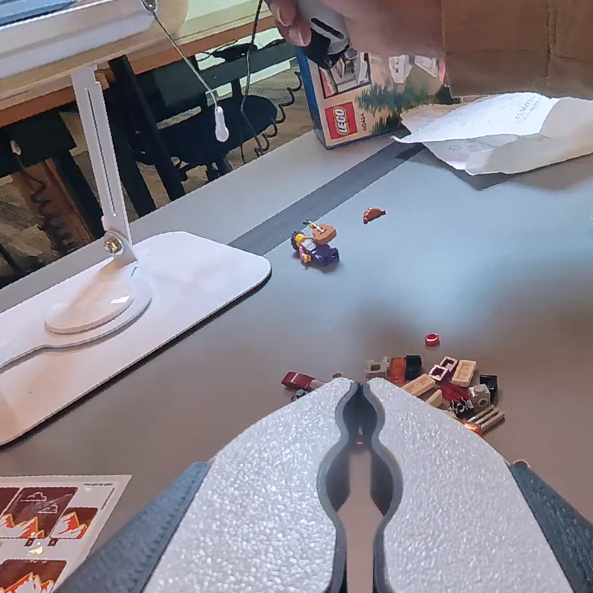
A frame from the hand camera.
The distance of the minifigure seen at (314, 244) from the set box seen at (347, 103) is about 10.2 in.
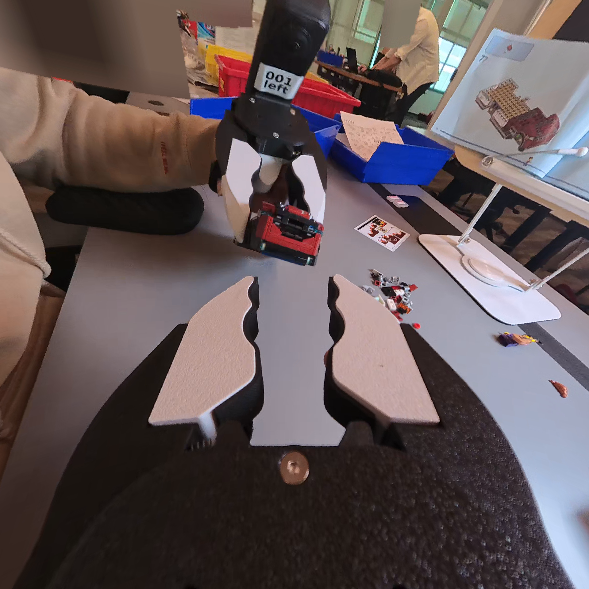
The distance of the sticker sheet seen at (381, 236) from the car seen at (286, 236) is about 13.6 in.
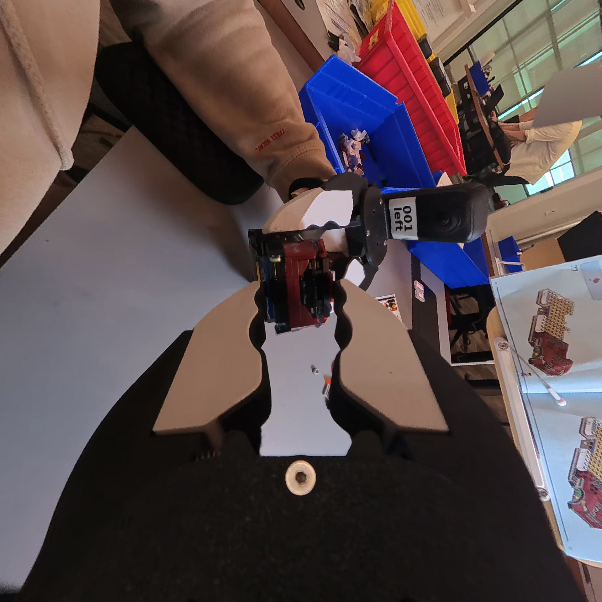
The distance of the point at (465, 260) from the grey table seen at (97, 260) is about 28.1 in.
